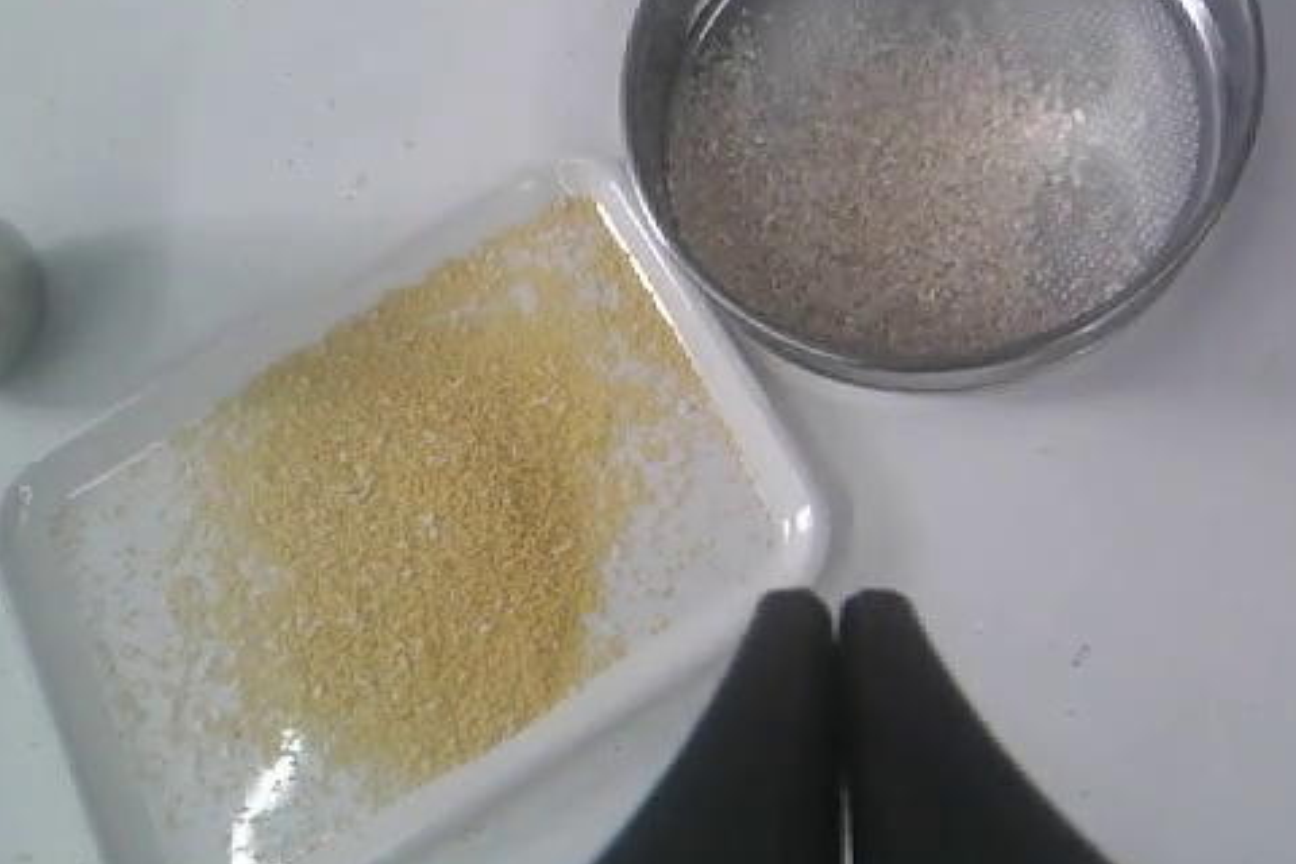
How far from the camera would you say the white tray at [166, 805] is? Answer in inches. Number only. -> 17.8
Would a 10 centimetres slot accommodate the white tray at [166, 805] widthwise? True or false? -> False.
